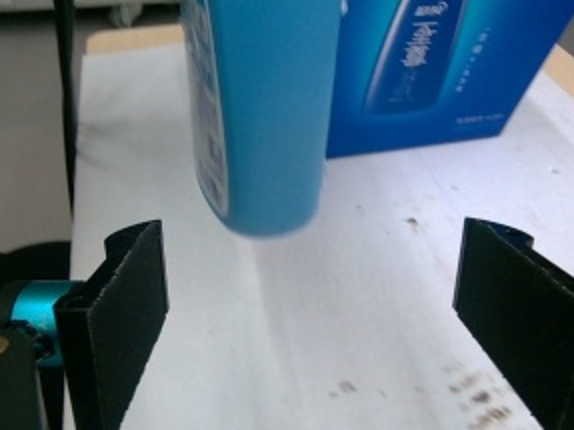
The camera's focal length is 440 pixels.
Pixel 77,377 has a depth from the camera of 7 cm.
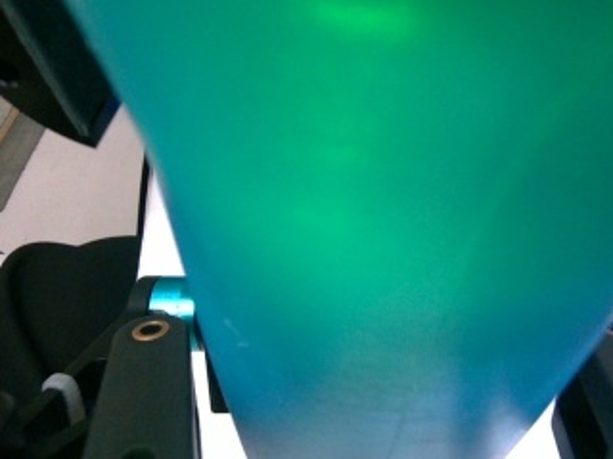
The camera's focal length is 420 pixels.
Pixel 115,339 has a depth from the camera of 7 cm.
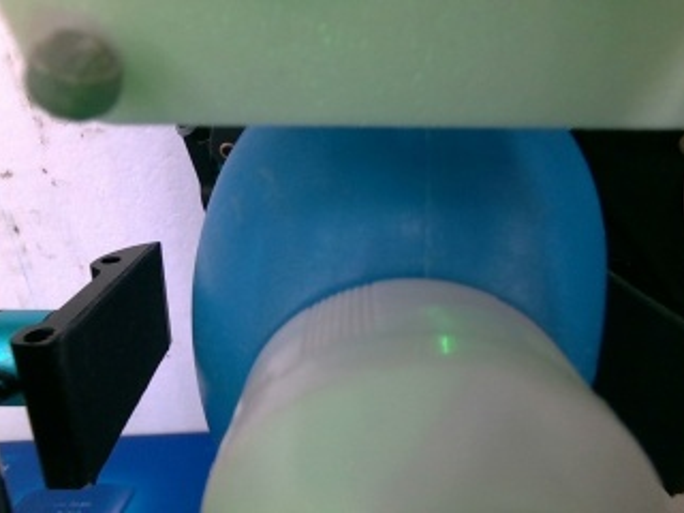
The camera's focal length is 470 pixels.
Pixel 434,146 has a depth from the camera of 7 cm.
